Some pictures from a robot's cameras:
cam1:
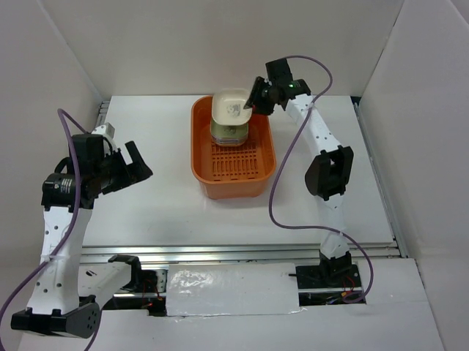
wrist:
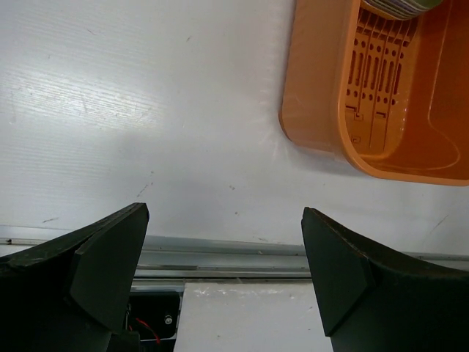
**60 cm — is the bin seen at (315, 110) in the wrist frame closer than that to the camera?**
yes

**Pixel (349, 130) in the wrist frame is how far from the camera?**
46.1 cm

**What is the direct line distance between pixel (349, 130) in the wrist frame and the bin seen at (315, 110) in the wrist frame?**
16.9 cm

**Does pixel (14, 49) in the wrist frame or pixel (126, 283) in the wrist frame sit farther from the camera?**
pixel (14, 49) in the wrist frame

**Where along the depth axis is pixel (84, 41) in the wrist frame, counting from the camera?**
33.7 cm

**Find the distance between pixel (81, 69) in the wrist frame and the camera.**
34.1 cm

